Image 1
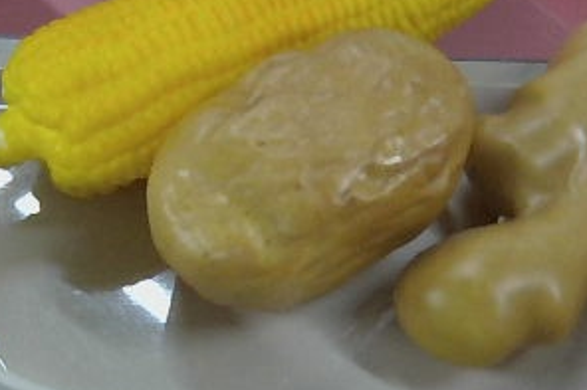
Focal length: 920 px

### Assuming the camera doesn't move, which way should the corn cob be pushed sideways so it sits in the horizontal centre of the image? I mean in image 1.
right

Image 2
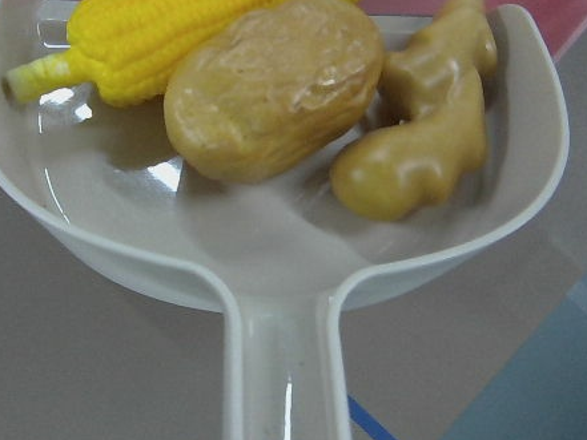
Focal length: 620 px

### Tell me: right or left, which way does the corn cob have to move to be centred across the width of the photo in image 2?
right

